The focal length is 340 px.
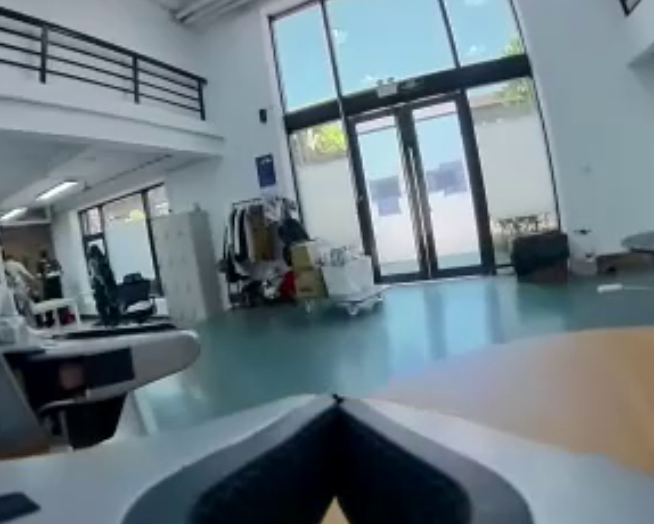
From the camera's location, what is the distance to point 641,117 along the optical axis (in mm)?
2758

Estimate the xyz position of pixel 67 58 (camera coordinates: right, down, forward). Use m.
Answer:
(-2.948, -2.219, 2.955)

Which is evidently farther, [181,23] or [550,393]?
[181,23]

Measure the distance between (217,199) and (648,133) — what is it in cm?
569.3

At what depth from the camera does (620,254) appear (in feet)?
10.19

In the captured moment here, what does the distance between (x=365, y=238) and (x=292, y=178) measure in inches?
50.98

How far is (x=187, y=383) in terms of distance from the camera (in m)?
2.63

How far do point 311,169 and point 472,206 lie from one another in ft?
7.28

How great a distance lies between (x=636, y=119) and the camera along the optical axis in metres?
2.79

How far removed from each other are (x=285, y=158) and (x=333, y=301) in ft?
6.95

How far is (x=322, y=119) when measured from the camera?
441.8cm

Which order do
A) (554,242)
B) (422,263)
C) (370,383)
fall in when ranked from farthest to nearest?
1. (422,263)
2. (554,242)
3. (370,383)

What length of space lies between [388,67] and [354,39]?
2.132 ft

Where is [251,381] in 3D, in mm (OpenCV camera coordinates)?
(-563, 897, 2500)

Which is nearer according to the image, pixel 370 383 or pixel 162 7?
pixel 370 383

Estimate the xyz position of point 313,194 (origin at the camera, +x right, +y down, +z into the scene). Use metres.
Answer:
(-0.195, -0.934, 4.708)

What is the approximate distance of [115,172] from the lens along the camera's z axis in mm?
5284

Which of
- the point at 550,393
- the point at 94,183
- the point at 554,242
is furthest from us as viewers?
the point at 94,183

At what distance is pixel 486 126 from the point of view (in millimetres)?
3706

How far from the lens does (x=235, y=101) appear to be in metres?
4.64

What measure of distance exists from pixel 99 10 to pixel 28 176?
2430 mm

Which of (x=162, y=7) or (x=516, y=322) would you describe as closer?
(x=516, y=322)

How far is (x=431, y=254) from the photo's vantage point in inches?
167.30
